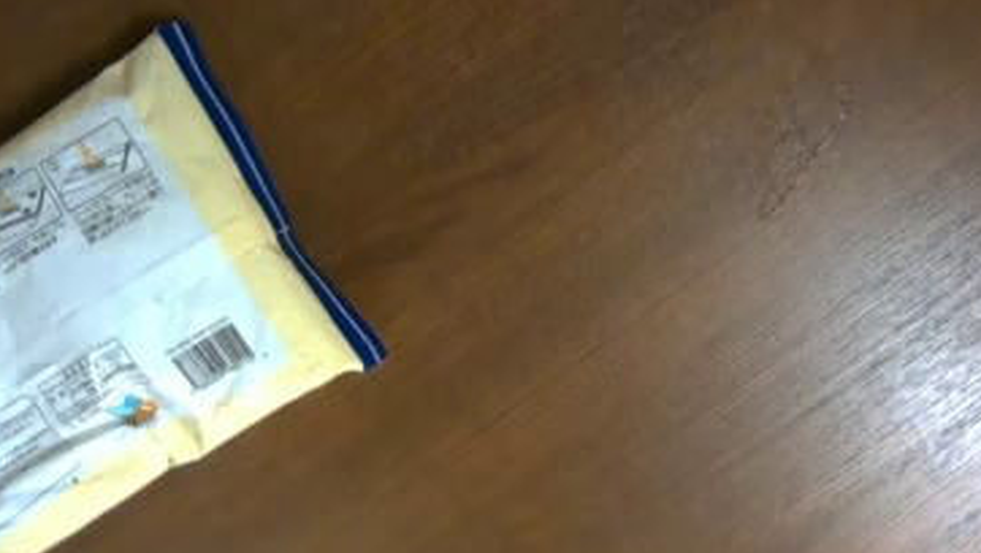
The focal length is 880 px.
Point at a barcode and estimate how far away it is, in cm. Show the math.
Pixel: (220, 351)
Edges: (186, 372), (243, 336)
Size in pixels = √((243 - 186)² + (372 - 336)²) = 67 px
Physical size ≈ 2.4 cm
Distance = focal length · physical size / size in pixels = 880 · 2.4 / 67 = 31.5 cm
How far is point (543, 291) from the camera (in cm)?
34.5
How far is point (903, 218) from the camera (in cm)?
35.1
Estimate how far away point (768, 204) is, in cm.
34.5
